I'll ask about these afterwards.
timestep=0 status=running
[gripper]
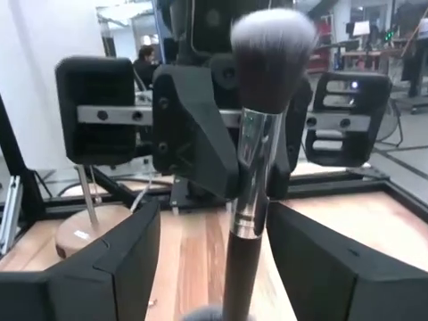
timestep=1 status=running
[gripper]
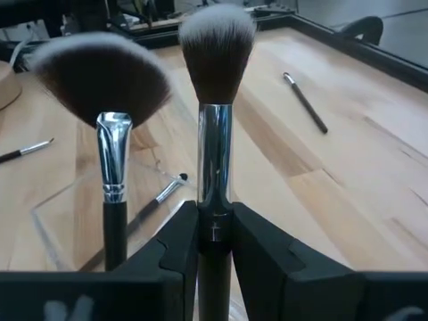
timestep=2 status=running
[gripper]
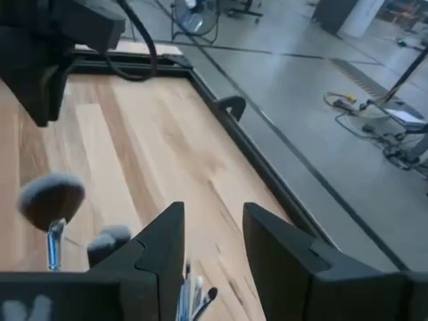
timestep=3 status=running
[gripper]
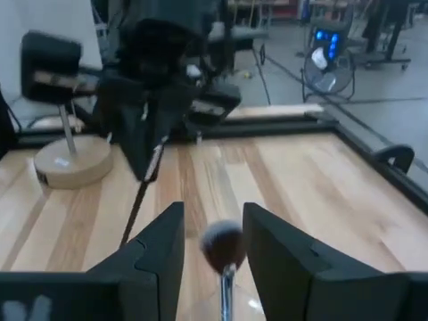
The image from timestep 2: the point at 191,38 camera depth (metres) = 3.27
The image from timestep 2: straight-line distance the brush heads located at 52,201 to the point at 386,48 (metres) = 5.94
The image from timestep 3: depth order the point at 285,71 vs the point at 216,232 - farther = point at 285,71
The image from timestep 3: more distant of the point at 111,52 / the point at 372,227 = point at 372,227
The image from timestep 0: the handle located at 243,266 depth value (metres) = 0.11
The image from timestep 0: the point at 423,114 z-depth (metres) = 3.94
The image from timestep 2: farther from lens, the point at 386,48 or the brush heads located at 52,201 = point at 386,48
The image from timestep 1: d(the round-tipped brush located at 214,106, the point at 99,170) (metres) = 0.20
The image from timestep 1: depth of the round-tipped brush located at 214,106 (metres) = 0.09
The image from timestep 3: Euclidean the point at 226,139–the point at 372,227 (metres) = 0.33
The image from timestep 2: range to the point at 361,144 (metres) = 2.71
